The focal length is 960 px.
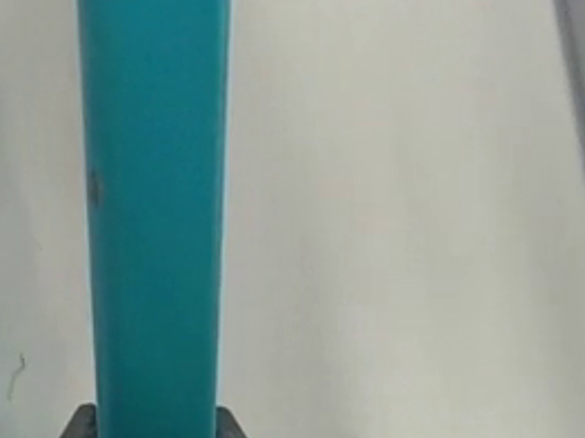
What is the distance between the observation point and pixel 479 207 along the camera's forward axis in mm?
508

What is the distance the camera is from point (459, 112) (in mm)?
515

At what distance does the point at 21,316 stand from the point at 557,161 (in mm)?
337

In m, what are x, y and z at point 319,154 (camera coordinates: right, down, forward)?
(0.010, -0.028, 0.444)

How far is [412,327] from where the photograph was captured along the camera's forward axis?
459mm

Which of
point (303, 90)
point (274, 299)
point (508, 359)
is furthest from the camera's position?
point (508, 359)

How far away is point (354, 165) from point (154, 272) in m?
0.379

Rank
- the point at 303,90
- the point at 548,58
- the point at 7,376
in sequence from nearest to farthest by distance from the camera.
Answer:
the point at 7,376
the point at 303,90
the point at 548,58

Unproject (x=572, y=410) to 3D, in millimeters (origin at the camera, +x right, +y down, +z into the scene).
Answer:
(147, 103, 525)

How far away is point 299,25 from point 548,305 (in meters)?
0.203

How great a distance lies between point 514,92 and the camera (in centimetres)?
54.8

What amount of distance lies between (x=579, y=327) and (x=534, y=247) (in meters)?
0.053

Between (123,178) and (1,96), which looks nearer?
(123,178)

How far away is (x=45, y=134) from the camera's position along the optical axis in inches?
14.00

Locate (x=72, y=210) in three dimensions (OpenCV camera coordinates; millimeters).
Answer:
(-83, -3, 356)

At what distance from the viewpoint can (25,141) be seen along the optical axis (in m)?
0.350

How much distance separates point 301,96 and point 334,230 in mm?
62

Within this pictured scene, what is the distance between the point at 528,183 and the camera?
21.23 inches

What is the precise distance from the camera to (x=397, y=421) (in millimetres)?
440

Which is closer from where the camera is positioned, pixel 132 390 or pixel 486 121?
pixel 132 390

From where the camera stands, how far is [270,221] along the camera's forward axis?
1.370 feet

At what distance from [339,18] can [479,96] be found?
0.321 ft

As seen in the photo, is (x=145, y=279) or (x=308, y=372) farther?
(x=308, y=372)
